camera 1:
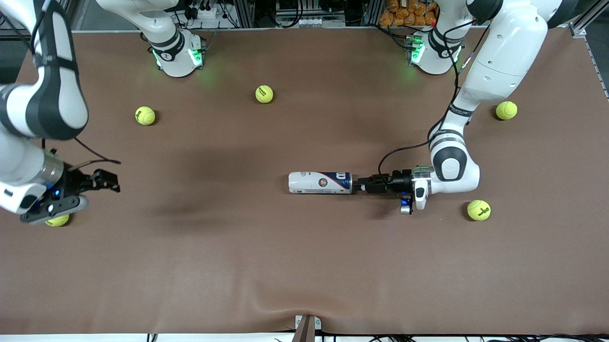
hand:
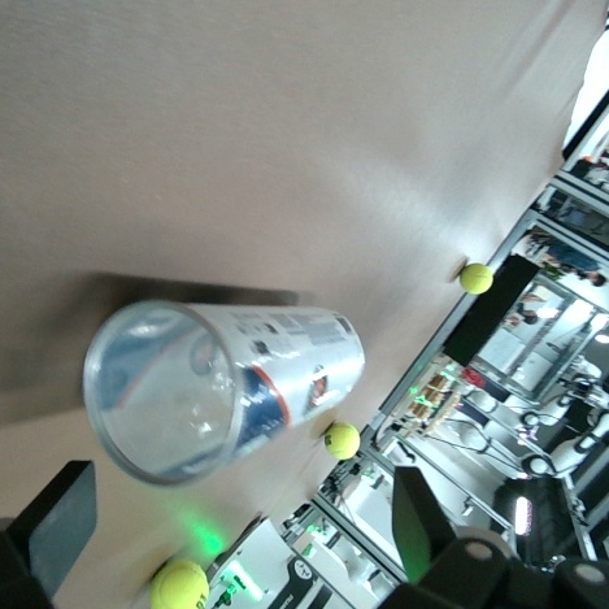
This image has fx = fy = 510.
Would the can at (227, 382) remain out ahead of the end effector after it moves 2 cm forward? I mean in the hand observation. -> yes
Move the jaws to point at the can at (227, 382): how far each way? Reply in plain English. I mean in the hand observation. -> The end effector points straight at the can at (227, 382) after shifting 1.1 cm to the left and 2.3 cm up.
